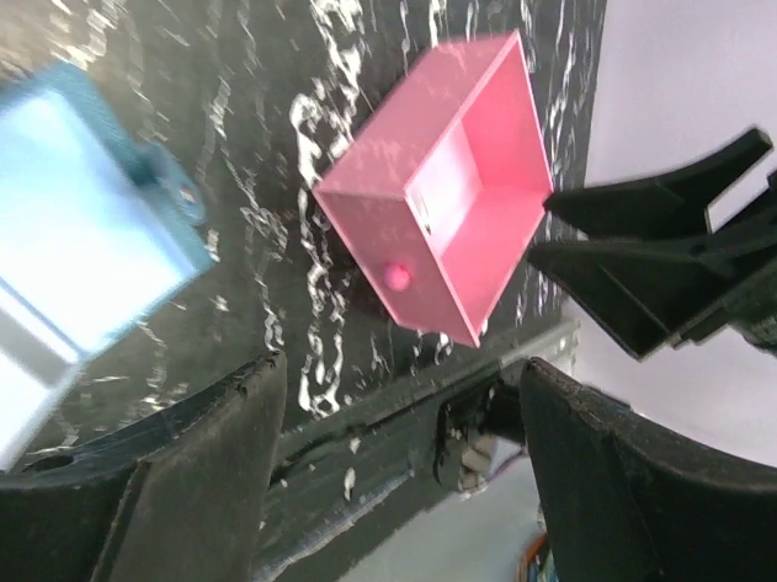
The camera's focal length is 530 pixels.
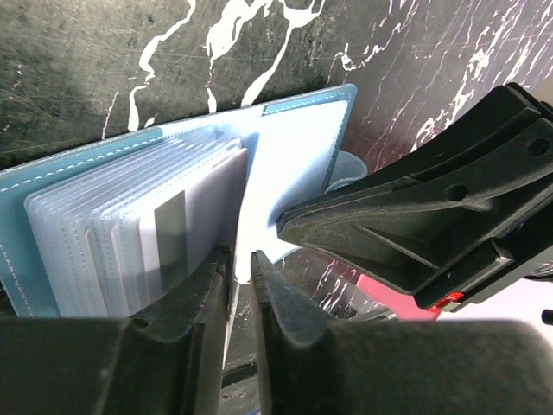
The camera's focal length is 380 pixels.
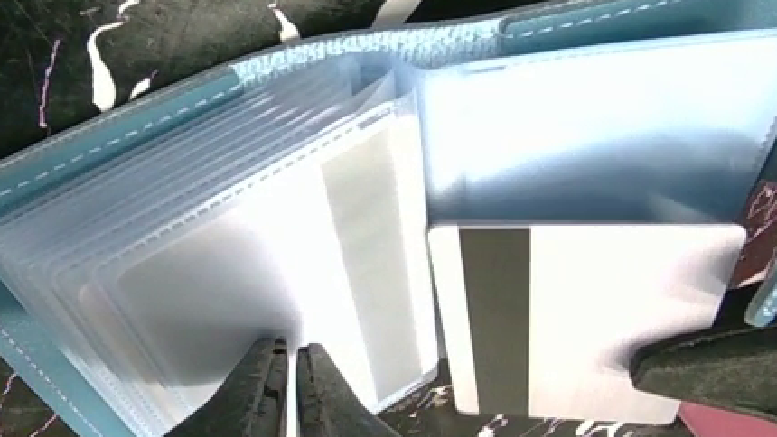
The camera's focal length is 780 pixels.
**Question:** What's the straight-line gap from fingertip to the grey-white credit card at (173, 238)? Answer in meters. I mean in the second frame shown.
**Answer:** approx. 0.043 meters

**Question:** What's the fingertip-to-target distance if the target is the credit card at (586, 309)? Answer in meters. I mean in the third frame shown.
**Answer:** approx. 0.063 meters

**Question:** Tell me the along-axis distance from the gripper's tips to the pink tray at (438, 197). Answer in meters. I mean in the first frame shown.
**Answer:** approx. 0.269 meters

